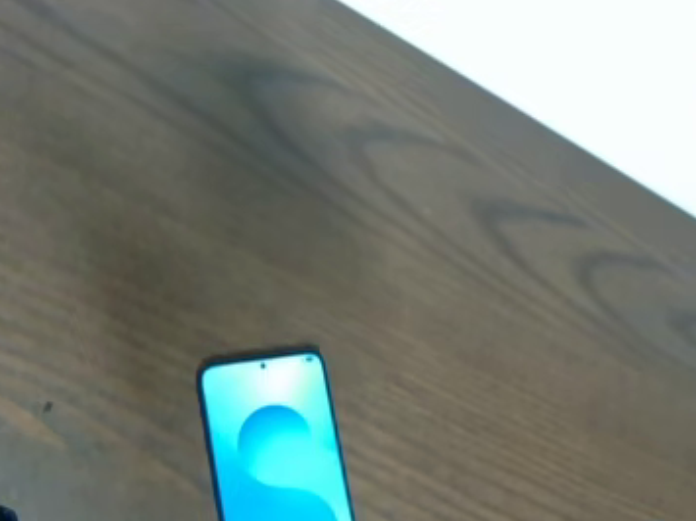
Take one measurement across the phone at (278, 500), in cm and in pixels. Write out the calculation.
Real span ≈ 7.4 cm
Endpoints: (218, 511), (347, 488)
Span in pixels = √((347 − 218)² + (511 − 488)²) = 131 px
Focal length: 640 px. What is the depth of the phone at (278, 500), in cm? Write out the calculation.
Distance from the camera = focal length × real span ÷ span in pixels = 640 × 7.4 ÷ 131 = 36.2 cm
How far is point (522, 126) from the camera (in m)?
0.492
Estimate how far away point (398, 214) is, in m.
0.429
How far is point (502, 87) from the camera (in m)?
0.480
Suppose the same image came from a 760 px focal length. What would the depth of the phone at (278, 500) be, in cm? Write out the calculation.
Distance from the camera = focal length × real span ÷ span in pixels = 760 × 7.4 ÷ 131 = 42.9 cm
